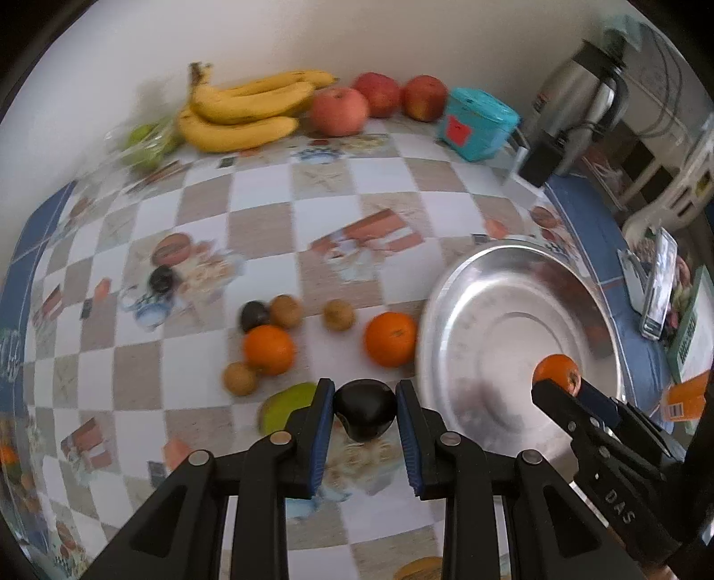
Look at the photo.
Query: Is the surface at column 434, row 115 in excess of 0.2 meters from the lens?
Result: yes
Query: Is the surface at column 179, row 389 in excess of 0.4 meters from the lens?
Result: no
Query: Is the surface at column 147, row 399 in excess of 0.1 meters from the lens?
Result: yes
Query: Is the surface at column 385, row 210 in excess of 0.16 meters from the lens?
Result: yes
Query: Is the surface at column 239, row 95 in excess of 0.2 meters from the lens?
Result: yes
